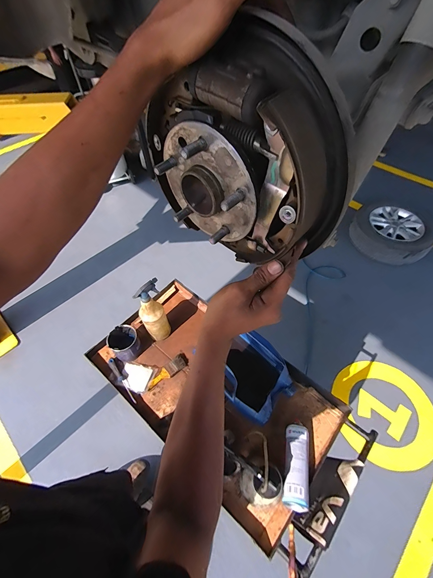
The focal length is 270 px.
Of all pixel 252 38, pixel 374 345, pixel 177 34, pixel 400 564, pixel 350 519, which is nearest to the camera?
pixel 177 34

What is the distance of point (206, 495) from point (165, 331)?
27.30 inches

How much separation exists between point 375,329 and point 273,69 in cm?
194.8

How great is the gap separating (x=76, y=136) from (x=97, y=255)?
2.223m

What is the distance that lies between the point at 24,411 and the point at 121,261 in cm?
123.8

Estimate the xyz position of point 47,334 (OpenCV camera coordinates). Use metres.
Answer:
(-1.230, 0.330, 1.969)

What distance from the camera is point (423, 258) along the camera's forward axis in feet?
7.213

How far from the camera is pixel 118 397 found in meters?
1.667

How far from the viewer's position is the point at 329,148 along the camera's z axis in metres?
0.271

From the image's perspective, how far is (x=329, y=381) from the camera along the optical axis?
1.891 meters

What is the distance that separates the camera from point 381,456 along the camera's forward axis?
5.071 ft

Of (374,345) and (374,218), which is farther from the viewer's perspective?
(374,218)

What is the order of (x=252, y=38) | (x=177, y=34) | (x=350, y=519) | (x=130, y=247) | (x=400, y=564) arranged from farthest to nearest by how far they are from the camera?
(x=130, y=247) > (x=350, y=519) > (x=400, y=564) > (x=252, y=38) > (x=177, y=34)

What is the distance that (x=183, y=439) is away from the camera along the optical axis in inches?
14.36

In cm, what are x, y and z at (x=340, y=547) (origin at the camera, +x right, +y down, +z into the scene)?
(62.4, 130.3, 136.7)

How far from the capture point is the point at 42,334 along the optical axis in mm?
1955

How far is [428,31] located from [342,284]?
1922 millimetres

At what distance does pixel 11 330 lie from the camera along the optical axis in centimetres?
189.5

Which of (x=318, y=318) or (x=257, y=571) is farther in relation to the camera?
(x=318, y=318)

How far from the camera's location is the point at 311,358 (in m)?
2.071

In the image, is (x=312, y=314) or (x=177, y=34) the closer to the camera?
(x=177, y=34)

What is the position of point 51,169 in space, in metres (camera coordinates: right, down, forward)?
(-0.154, -0.111, 0.253)

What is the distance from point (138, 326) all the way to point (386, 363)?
160.3cm
